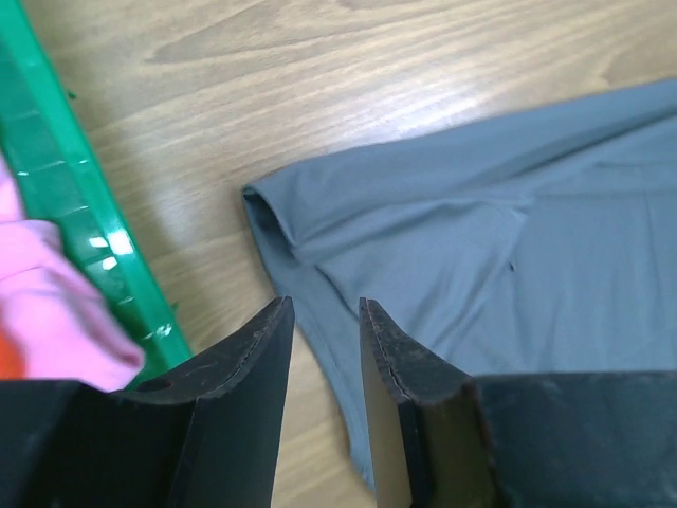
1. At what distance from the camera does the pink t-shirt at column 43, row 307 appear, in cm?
20.9 cm
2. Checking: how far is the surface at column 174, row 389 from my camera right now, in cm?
6.9 cm
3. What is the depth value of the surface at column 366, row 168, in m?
0.277 m
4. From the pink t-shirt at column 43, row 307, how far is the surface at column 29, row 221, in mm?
46 mm
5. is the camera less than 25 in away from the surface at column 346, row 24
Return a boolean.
True
